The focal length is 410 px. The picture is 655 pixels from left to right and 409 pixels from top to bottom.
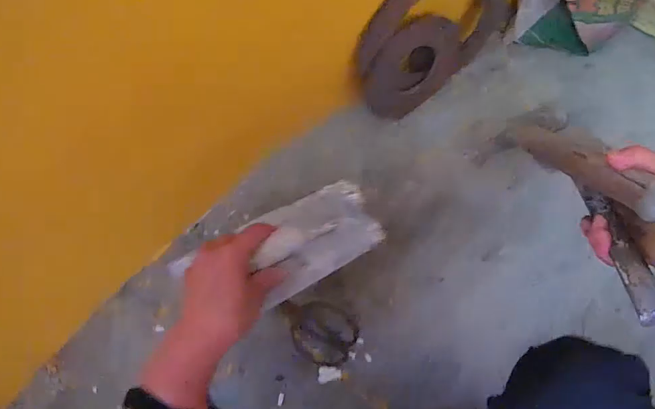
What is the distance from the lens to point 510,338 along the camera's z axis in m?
0.564

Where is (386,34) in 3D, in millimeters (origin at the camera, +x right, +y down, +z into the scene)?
(65, -213, 482)

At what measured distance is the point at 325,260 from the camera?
1.458ft

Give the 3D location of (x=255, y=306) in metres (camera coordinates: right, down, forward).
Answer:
(-0.068, 0.091, 0.366)

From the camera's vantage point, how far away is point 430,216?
62.9 cm

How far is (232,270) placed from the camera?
1.125 ft

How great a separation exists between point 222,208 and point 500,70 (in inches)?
20.77

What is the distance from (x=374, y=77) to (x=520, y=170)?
0.296 m

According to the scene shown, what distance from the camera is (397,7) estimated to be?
1.508ft

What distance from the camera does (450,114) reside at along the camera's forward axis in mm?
650

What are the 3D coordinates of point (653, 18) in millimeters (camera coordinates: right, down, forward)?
(628, -385, 570)

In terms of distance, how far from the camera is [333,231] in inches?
17.67

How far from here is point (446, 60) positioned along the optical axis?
600 millimetres

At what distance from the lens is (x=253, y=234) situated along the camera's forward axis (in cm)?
38.5
